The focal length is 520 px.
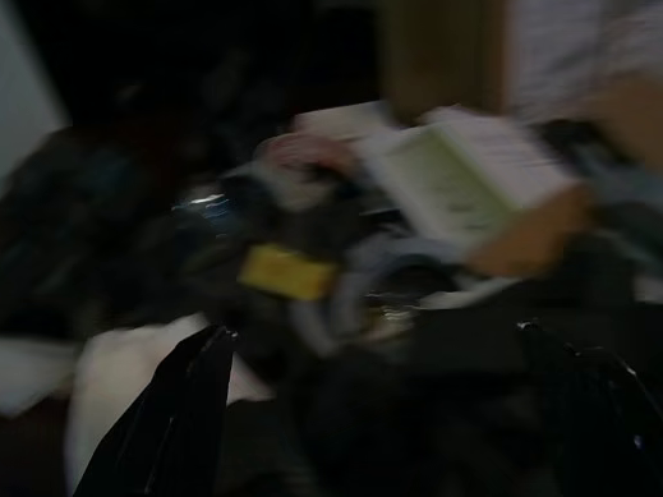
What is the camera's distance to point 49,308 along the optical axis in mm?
270

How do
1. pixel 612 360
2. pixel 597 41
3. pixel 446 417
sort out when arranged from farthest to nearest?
pixel 597 41 > pixel 446 417 > pixel 612 360

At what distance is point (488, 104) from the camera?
371mm

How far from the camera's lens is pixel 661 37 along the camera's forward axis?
444 millimetres

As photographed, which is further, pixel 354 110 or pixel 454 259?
pixel 354 110

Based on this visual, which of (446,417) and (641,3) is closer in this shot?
(446,417)

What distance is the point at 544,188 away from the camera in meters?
0.283

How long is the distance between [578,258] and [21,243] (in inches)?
11.49

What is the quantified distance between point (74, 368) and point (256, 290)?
108mm

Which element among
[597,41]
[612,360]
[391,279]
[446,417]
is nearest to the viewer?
[612,360]

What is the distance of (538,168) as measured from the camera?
297 mm

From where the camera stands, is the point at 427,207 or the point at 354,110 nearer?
the point at 427,207

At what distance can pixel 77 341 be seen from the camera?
0.896ft

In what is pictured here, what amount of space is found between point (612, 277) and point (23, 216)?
0.308 metres

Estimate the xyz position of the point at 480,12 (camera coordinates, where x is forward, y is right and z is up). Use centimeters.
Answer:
(34.1, 9.5, 15.1)

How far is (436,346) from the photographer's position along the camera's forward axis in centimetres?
18.2

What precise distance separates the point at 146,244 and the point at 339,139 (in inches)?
7.92

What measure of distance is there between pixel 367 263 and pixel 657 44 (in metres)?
0.365

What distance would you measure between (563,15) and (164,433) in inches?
15.69

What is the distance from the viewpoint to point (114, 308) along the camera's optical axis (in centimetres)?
26.1

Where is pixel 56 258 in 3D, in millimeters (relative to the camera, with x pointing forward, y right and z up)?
(284, -152, -6)

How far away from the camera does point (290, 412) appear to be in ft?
0.673

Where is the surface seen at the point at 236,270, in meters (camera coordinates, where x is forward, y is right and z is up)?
(0.250, -0.046, -0.011)
